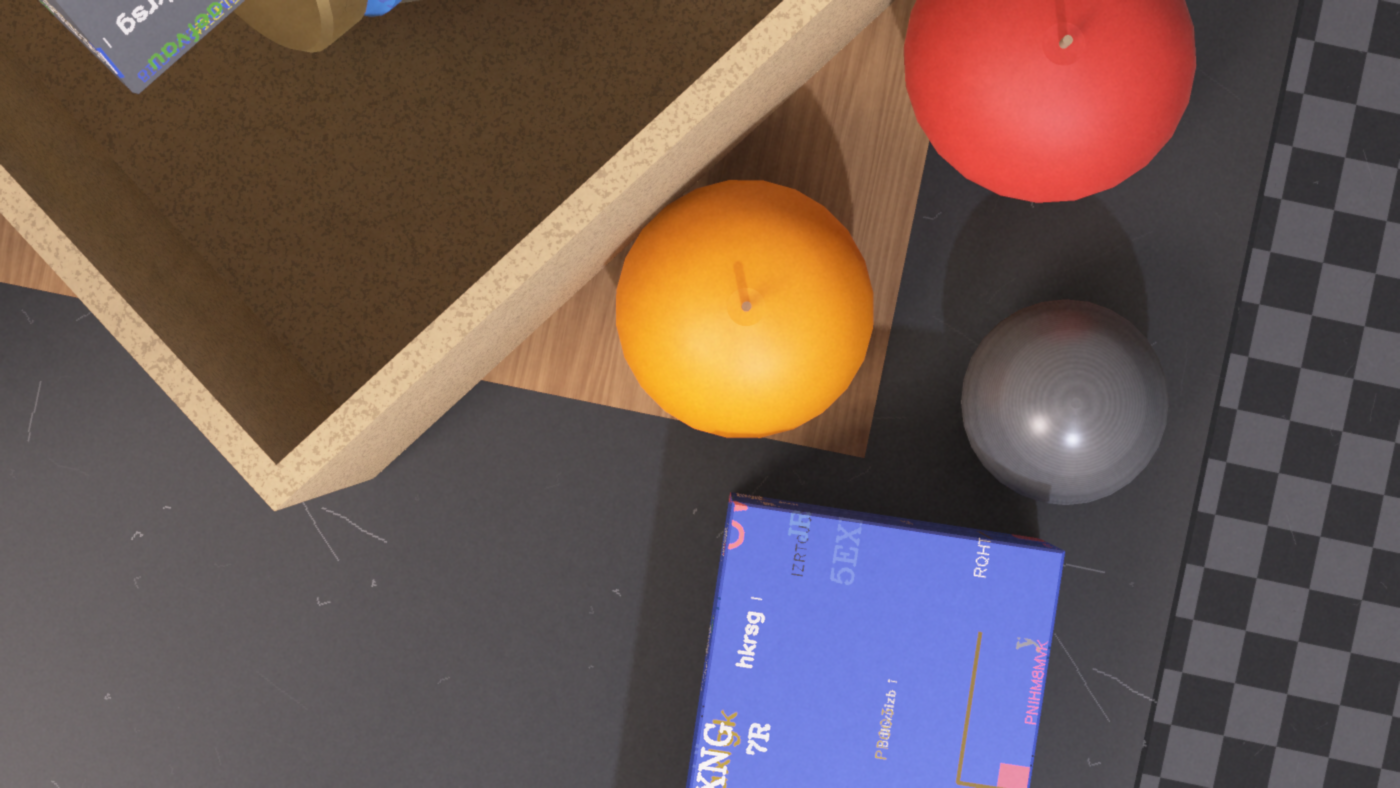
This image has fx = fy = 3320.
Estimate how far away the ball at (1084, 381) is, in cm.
90.7
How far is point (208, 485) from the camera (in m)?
0.95
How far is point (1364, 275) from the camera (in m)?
1.60
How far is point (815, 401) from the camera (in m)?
0.90
